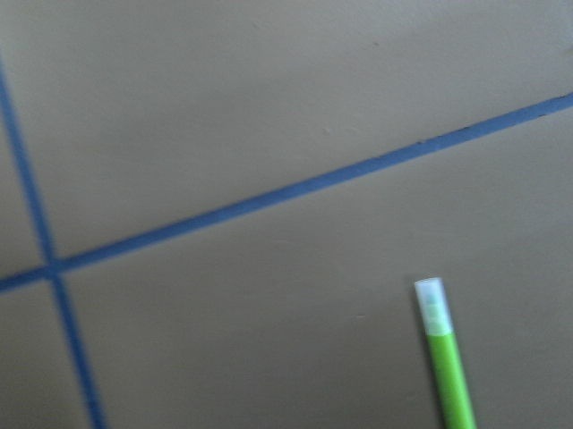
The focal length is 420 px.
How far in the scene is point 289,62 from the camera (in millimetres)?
296

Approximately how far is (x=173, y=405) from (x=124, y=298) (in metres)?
0.082

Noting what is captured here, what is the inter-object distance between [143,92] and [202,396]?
22.0cm

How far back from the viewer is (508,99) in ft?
0.967

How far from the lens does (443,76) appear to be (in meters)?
0.295

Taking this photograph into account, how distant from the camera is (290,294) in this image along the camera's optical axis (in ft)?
0.962

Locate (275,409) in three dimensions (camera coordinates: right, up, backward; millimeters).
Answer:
(-8, -135, -291)

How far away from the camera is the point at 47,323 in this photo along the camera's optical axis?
296 mm

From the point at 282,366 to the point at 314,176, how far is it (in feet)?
0.446

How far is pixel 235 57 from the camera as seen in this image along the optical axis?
0.297 meters

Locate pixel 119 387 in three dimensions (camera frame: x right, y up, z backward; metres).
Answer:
(-0.118, -0.120, -0.292)

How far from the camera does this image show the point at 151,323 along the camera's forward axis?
0.967 ft

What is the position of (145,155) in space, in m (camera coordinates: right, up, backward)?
(-0.101, 0.044, -0.297)

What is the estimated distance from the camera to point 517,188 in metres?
0.292

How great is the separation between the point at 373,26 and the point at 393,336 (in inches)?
8.66

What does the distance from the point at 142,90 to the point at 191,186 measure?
77mm

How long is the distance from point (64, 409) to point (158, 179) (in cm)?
17.6

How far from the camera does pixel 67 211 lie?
0.297m
